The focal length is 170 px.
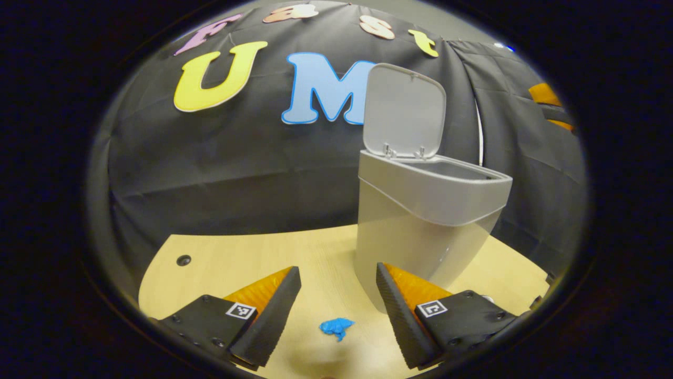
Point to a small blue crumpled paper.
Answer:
(336, 329)

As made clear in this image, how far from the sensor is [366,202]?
0.265 m

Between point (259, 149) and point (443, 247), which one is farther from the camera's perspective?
point (259, 149)

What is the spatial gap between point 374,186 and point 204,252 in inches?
19.85

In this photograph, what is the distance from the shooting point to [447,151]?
75.8cm

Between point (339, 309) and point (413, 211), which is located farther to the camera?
point (339, 309)

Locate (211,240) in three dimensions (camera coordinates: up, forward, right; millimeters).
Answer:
(-174, 412, -404)

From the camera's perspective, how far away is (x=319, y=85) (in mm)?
449

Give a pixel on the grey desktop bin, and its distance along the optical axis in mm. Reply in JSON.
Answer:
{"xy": [420, 231], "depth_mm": 151}

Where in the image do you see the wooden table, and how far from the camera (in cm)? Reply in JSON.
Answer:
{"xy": [221, 258], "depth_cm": 35.1}

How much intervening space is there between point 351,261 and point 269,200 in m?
0.341

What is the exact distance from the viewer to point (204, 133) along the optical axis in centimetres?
37.8

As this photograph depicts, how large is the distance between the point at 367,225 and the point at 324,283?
0.192 meters

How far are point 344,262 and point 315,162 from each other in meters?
0.360

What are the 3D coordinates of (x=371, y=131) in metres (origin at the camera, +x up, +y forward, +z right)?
(0.123, 0.274, 0.062)

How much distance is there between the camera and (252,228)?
54.3cm

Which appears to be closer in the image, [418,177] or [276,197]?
[418,177]

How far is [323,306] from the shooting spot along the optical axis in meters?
0.260

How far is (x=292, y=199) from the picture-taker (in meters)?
0.559

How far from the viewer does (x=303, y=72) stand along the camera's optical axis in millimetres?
416
